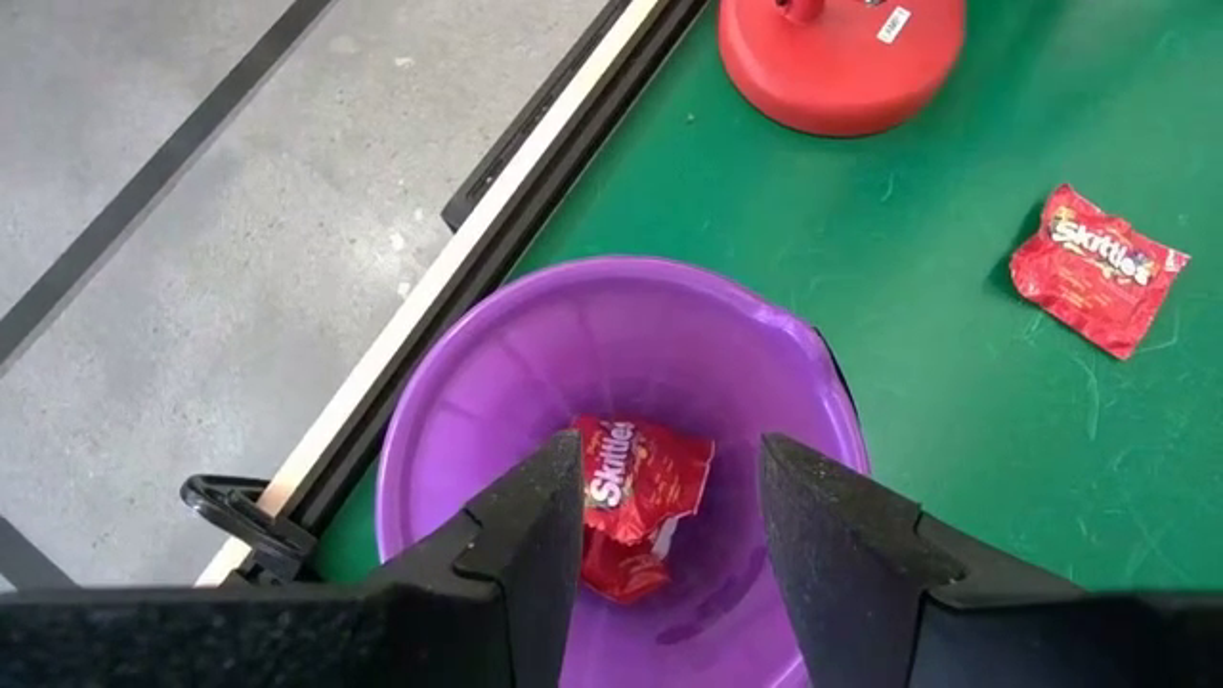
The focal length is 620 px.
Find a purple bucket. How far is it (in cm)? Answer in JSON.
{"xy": [618, 335], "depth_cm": 26.7}
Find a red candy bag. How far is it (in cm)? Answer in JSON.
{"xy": [1094, 270], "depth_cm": 34.5}
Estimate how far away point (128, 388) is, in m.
1.249
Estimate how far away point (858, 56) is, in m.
0.364
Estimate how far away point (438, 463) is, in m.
0.235
